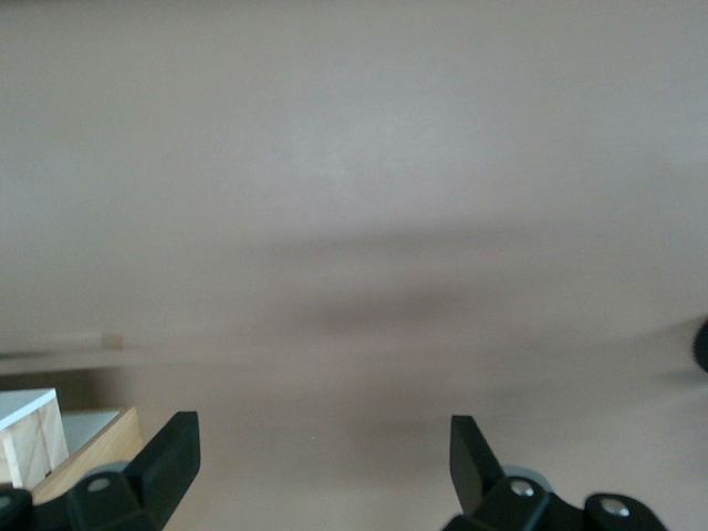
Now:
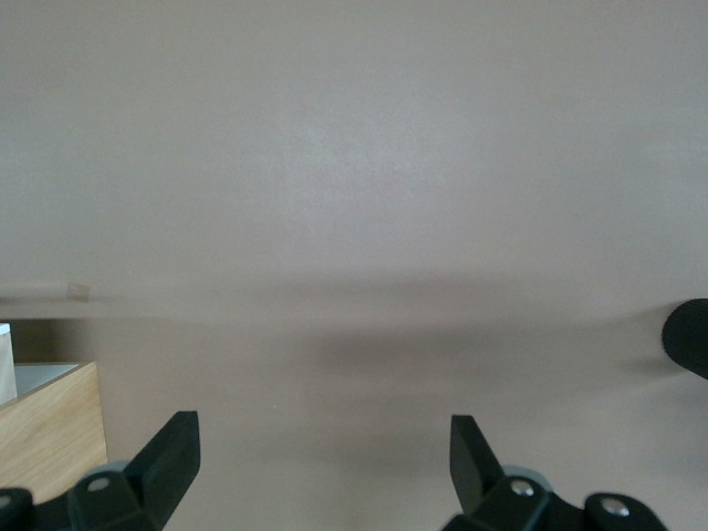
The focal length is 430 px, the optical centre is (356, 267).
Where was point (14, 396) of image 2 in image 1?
[67, 456]
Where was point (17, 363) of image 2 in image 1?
[64, 413]
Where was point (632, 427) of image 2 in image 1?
[665, 436]
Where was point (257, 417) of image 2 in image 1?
[296, 449]
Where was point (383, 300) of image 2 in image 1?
[413, 330]
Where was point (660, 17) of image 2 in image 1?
[684, 27]
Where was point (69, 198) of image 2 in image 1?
[94, 251]
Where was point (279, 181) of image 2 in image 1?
[302, 222]
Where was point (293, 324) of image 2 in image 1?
[326, 359]
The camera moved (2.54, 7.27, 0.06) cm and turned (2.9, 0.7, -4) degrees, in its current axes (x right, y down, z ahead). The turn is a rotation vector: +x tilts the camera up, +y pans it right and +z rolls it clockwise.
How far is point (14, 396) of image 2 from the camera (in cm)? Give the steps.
Match in image 1: (67, 456)
Lens distortion: small
Without the rotation = (67, 456) rotated by (-2.9, -0.7, 4) degrees = (39, 463)
Shift in y = 463 − 396 = 67 px
Pixels from centre = 463 − 267 = 196 px
Depth = (focal length × move down − pixels from centre × move ahead) ÷ shift = (430 × 7.27 − 196 × 0.06) ÷ 67 = (3126.1 − 11.76) ÷ 67 = 3114.34 ÷ 67 = 46.5 cm
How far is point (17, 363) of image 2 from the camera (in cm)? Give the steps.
Match in image 1: (64, 413)
Lens distortion: small
Without the rotation = (64, 413) rotated by (-2.9, -0.7, 4) degrees = (40, 417)
Shift in y = 417 − 363 = 54 px
Pixels from centre = 417 − 267 = 150 px
Depth = (focal length × move down − pixels from centre × move ahead) ÷ shift = (430 × 7.27 − 150 × 0.06) ÷ 54 = (3126.1 − 9) ÷ 54 = 3117.1 ÷ 54 = 57.7 cm
